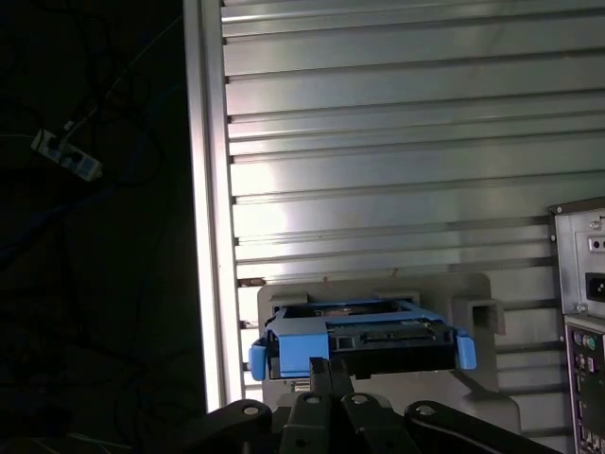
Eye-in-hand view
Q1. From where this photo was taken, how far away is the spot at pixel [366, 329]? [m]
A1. Roughly 0.207 meters from the viewpoint.

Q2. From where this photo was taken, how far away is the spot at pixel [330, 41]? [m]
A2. Roughly 0.365 meters from the viewpoint.

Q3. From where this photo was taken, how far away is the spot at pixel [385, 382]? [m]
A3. Roughly 0.341 meters from the viewpoint.

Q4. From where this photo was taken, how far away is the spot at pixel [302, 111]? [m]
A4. Roughly 0.363 meters from the viewpoint.

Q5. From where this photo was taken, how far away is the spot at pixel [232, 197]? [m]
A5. Roughly 0.363 meters from the viewpoint.

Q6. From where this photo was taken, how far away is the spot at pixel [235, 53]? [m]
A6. Roughly 0.366 meters from the viewpoint.

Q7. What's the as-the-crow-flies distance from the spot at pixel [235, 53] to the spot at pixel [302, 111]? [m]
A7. Around 0.087 meters.

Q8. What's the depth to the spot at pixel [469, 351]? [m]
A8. It's about 0.189 meters away.

